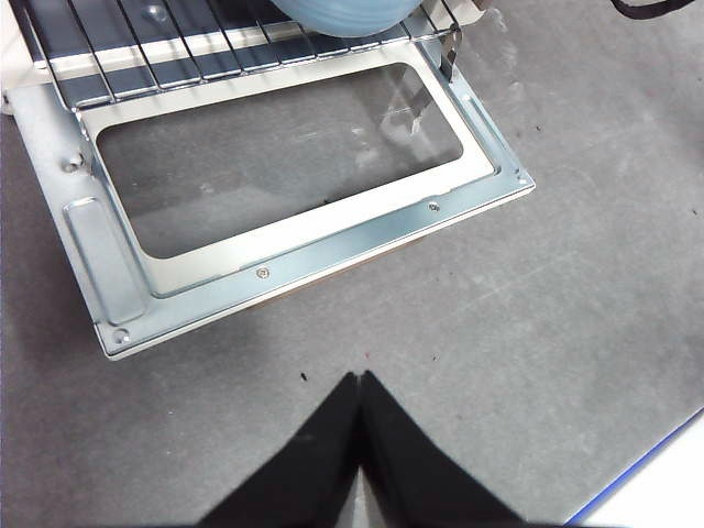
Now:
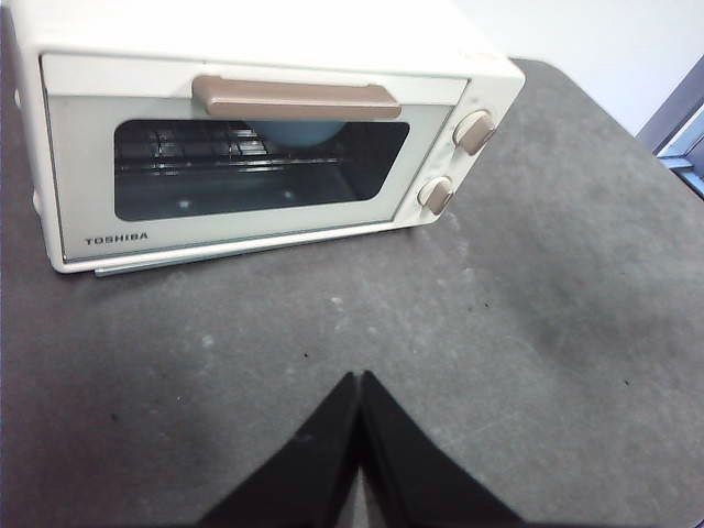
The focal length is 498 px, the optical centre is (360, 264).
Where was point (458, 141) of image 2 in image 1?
out of view
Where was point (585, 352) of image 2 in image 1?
[650, 179]
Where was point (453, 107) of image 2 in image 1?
out of view
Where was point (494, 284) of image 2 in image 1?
[547, 101]
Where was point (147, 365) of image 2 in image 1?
[142, 225]
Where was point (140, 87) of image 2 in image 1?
out of view
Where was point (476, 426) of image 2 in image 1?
[524, 271]
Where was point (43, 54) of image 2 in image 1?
out of view
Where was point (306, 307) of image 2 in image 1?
[322, 144]
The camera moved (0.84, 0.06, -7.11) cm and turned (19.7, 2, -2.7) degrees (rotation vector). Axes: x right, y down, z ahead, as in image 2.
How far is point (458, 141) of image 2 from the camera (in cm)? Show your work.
Match in image 1: out of view, so can't triangulate
Estimated depth ≈ 44.7 cm
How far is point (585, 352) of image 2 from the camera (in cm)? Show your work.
Match in image 1: (650, 179)
Lens distortion: small
Corrected for the turn = (650, 179) rotated by (-19.7, -2, 2.7) degrees = (628, 365)
Shift in x = 628 − 585 = 43 px
Pixels from centre = 628 − 360 = 268 px
Depth = (focal length × move right − pixels from centre × move ahead) / shift = (498 × 0.84 − 268 × (-7.11)) / 43 = (418.32 − (-1905.48)) / 43 = 2323.8 / 43 = 54.0 cm
